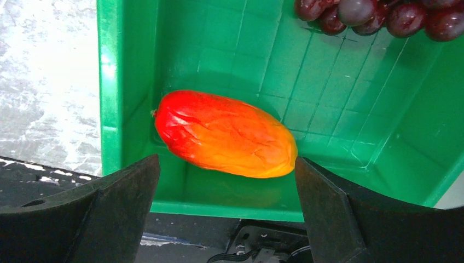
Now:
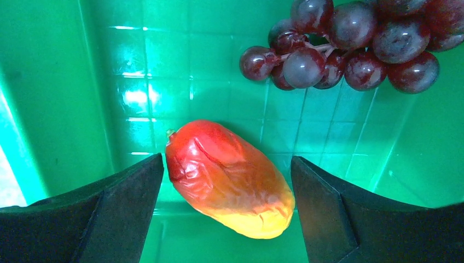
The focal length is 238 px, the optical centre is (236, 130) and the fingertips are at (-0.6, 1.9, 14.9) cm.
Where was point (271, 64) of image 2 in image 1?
[324, 5]
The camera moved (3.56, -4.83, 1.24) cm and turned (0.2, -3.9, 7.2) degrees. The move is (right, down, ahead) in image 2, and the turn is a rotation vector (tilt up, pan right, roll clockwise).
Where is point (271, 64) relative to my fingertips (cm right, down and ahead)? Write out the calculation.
Match in image 1: (324, 5)
Lens distortion: small
Corrected for the turn = (324, 5) rotated by (-0.2, 3.9, -7.2) degrees = (326, -8)
Parallax in y = -8 - 64 = -72 px
Pixels from centre = -8 - 130 = -138 px
Depth = (focal length * move down - pixels from centre * move ahead) / parallax = (238 * (-4.83) - (-138) * 1.24) / (-72) = (-1149.54 - (-171.12)) / (-72) = -978.42 / (-72) = 13.6 cm
Right of the camera = (x - centre x) * depth / focal length = (271 - 236) * 13.6 / 238 = 2.0 cm
Down from the camera = (y - centre y) * depth / focal length = (64 - 130) * 13.6 / 238 = -3.8 cm
From the fingertips = (right, down, depth) - fingertips = (2.0, -3.8, 13.6) - (-0.6, 1.9, 14.9) = (2.6, -5.7, -1.3) cm
If I closed now, would that point be between the fingertips? no
